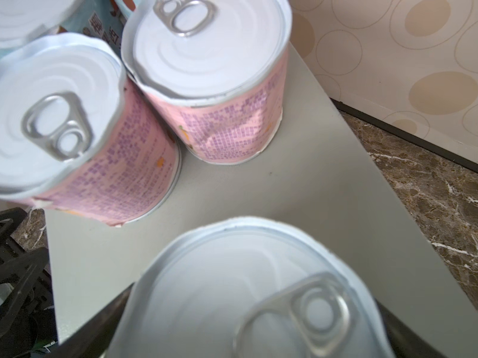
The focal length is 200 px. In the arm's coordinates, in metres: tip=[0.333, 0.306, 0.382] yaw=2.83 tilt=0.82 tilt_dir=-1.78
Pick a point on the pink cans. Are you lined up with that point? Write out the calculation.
Pink cans: pixel (49, 124)
Going straight down, the gripper lands at: (244, 285)
Error right in the picture ≈ -0.074 m
Error up in the picture ≈ 0.062 m
Picture right, in the arm's axes = (cos(yaw), sin(yaw)) = (cos(2.83), sin(2.83)) = (-0.952, 0.307)
Picture up, in the arm's axes = (-sin(yaw), cos(yaw)) = (-0.307, -0.952)
Move = error right × picture right + error up × picture up = -0.074 × (-0.952, 0.307) + 0.062 × (-0.307, -0.952) = (0.051, -0.082) m
New position = tip + move = (0.333, 0.306) + (0.051, -0.082) = (0.384, 0.224) m
Length of the move = √(0.051² + (-0.082)²) = 0.097 m
Lined up (within 0.02 m)? 0.097 ≥ 0.02, so no
